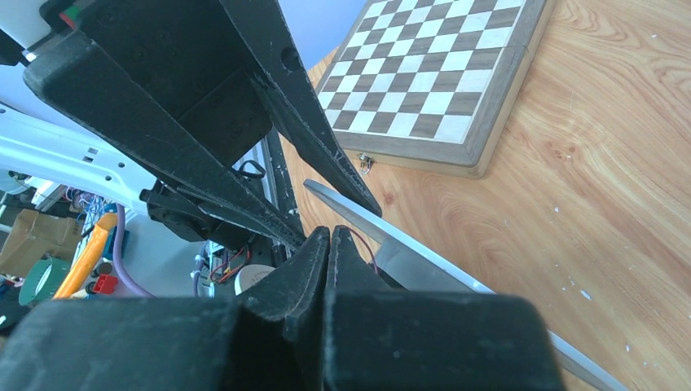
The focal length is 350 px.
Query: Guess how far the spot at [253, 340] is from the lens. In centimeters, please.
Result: I'd say 4.3 centimeters.
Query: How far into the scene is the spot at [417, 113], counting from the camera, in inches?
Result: 15.4 inches, roughly.
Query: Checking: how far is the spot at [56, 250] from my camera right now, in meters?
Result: I'd say 2.542 meters.
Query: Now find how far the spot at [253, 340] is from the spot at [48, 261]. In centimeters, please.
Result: Roughly 323.1 centimeters.
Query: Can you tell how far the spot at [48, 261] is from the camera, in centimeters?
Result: Somewhere near 246.8 centimeters.
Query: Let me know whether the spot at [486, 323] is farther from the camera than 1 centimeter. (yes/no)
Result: yes
